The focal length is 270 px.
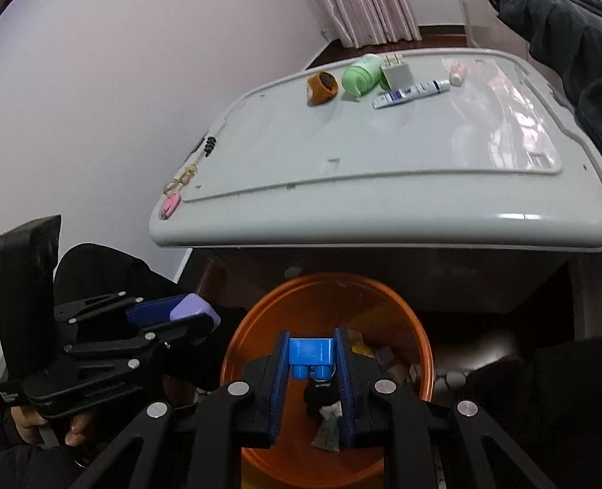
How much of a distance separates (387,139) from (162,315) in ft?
0.926

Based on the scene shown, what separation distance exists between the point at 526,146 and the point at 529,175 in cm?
4.7

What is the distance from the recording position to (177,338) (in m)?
0.150

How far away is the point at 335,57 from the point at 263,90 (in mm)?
1479

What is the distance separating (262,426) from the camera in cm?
6.2

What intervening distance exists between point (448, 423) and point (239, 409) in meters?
0.062

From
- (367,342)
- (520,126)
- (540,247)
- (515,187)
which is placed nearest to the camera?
(540,247)

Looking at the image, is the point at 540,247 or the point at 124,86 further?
the point at 124,86

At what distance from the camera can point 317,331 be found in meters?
0.389

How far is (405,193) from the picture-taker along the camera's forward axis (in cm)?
22.0

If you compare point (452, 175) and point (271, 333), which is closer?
point (452, 175)

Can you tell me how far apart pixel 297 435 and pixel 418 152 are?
0.395 m

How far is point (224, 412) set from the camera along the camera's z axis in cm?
6.2

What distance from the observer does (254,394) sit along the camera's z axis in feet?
0.244

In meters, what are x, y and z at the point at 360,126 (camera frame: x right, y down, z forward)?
(0.073, -0.149, 0.310)

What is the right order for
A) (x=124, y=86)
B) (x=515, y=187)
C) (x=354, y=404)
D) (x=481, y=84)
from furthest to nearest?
(x=124, y=86)
(x=481, y=84)
(x=515, y=187)
(x=354, y=404)

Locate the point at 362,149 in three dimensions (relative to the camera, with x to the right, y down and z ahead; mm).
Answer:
(66, -107, 282)

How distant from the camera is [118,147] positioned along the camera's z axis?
55.3 centimetres

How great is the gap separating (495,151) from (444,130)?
0.065 m

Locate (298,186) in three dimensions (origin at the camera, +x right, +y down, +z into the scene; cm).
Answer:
(-0.3, -6.3, 28.8)

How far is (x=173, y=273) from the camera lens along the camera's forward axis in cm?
74.3

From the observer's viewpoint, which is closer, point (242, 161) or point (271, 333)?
point (271, 333)

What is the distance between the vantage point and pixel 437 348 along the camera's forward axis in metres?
0.412
